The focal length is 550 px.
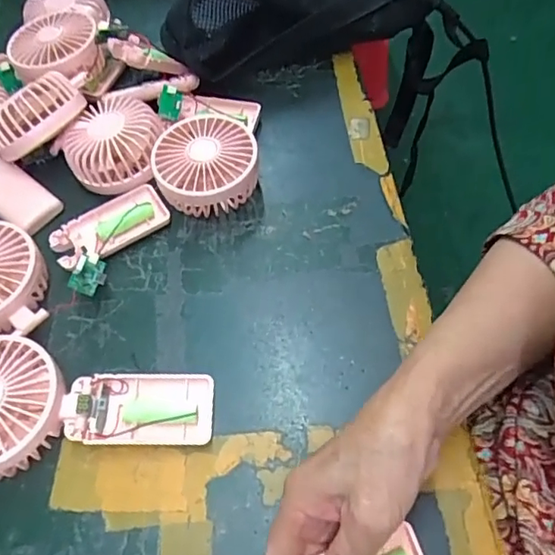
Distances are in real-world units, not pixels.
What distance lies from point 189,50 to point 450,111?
51.46 inches

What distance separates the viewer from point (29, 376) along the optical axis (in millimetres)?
361

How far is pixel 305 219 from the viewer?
460mm

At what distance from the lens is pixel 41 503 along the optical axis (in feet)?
1.188

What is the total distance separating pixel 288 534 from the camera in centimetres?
30.5

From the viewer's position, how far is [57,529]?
1.161ft

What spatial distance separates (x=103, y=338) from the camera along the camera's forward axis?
41.6 cm

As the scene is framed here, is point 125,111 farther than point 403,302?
Yes

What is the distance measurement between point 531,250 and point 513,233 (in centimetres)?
1.6

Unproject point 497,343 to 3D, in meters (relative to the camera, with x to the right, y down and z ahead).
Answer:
(0.125, 0.037, 0.320)

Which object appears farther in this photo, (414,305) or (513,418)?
(414,305)

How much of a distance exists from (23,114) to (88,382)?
0.769ft

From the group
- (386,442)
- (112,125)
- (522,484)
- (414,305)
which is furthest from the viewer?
(112,125)

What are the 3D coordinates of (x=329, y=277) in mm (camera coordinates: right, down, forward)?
(40, -1, 434)

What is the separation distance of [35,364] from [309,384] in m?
0.184

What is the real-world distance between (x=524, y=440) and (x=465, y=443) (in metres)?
0.035

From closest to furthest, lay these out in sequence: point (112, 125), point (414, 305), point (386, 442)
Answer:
point (386, 442) → point (414, 305) → point (112, 125)

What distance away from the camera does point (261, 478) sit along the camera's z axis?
1.189 ft

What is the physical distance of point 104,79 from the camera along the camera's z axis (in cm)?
54.5

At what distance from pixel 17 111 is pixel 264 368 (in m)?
0.294

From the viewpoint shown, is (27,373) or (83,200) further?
(83,200)

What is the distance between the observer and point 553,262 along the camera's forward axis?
340mm

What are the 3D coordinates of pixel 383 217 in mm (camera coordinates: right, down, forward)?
(88, -50, 458)
